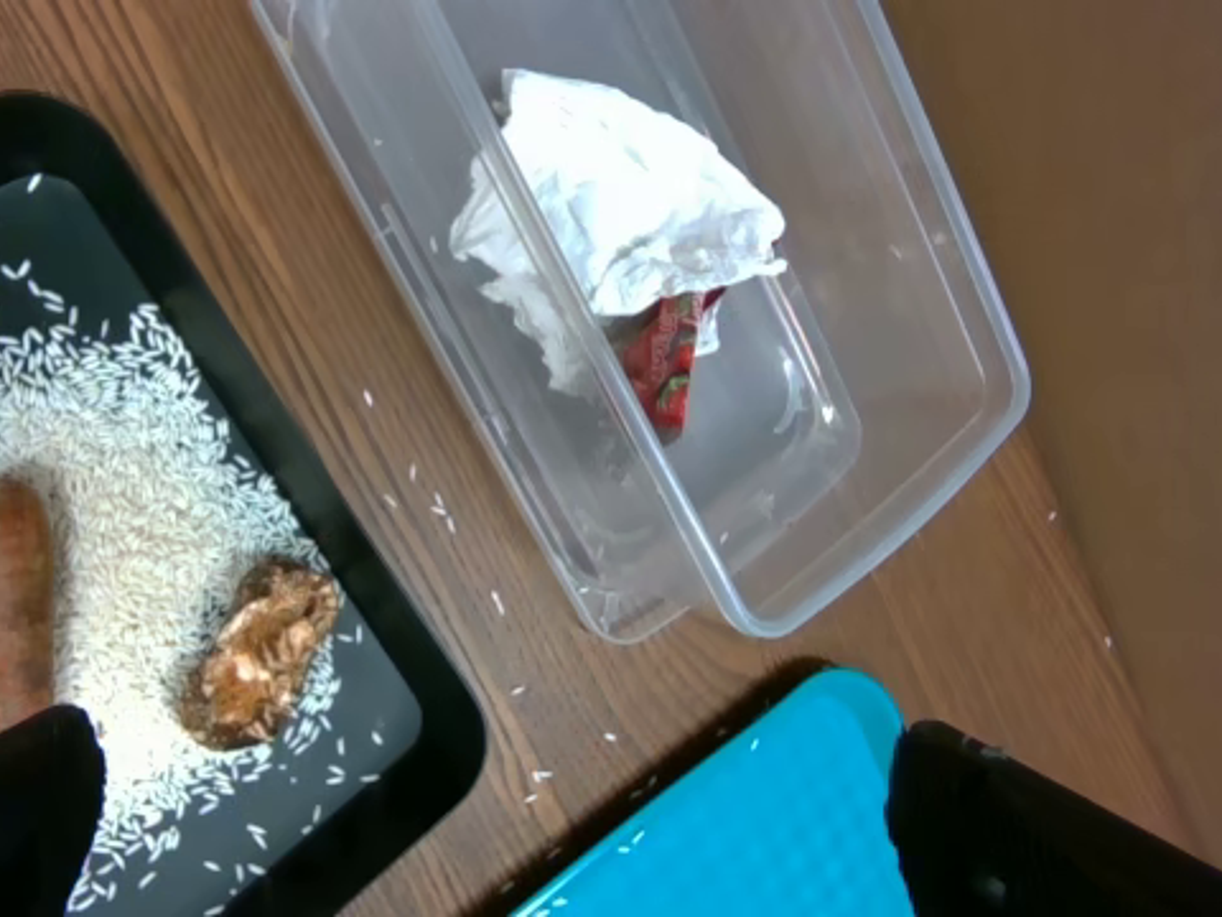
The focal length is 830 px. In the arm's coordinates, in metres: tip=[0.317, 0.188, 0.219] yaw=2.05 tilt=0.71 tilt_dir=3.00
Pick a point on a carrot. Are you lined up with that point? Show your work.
Carrot: at (1, 523)
Going straight down, the gripper lands at: (219, 610)
Gap right in the picture ≈ -0.067 m
Gap up in the picture ≈ 0.029 m
Picture right, in the arm's axes = (cos(yaw), sin(yaw)) = (cos(2.05), sin(2.05)) = (-0.461, 0.887)
Picture up, in the arm's axes = (-sin(yaw), cos(yaw)) = (-0.887, -0.461)
Move = gap right × picture right + gap up × picture up = -0.067 × (-0.461, 0.887) + 0.029 × (-0.887, -0.461) = (0.005, -0.073) m
New position = tip + move = (0.317, 0.188) + (0.005, -0.073) = (0.322, 0.115) m
Distance to move = √(0.005² + (-0.073)²) = 0.073 m
Lined up (within 0.02 m)? 0.073 ≥ 0.02, so no
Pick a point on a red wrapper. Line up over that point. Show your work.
Red wrapper: at (658, 357)
Going straight down, the gripper lands at: (219, 610)
Gap right in the picture ≈ 0.166 m
Gap up in the picture ≈ 0.102 m
Picture right, in the arm's axes = (cos(yaw), sin(yaw)) = (cos(2.05), sin(2.05)) = (-0.461, 0.887)
Picture up, in the arm's axes = (-sin(yaw), cos(yaw)) = (-0.887, -0.461)
Move = gap right × picture right + gap up × picture up = 0.166 × (-0.461, 0.887) + 0.102 × (-0.887, -0.461) = (-0.167, 0.100) m
New position = tip + move = (0.317, 0.188) + (-0.167, 0.100) = (0.150, 0.288) m
Distance to move = √((-0.167)² + 0.100²) = 0.195 m
Lined up already (within 0.02 m)? 0.195 ≥ 0.02, so no
